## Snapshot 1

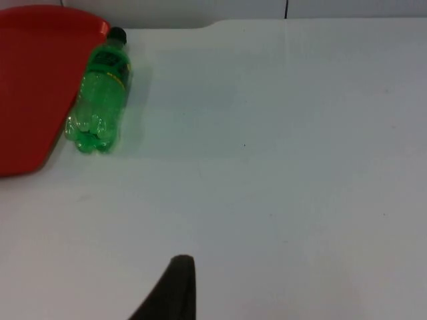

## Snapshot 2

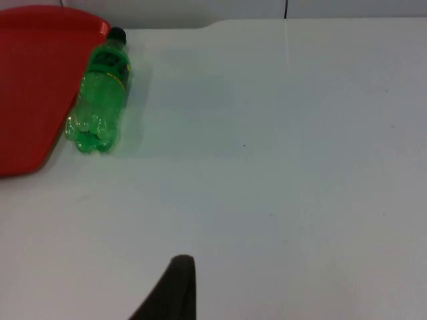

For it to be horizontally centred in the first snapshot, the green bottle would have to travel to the right.
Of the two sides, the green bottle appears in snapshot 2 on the left.
